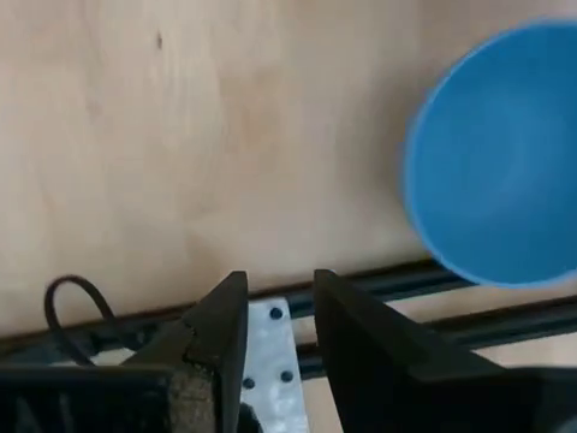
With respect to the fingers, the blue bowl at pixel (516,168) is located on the right.
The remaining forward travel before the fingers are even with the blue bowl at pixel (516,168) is 7 in.
